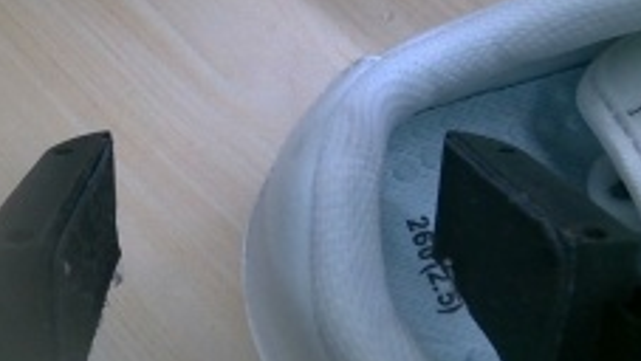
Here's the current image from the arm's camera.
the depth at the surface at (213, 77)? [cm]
Estimated at 19 centimeters.

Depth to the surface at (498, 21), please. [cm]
It's 11 centimeters away.

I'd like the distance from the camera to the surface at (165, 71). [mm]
189 millimeters from the camera.

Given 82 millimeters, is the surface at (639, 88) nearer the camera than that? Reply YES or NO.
NO

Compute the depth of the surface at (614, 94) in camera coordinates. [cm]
Depth: 13 centimeters.

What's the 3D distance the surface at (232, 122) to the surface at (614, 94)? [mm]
102 millimeters or so.

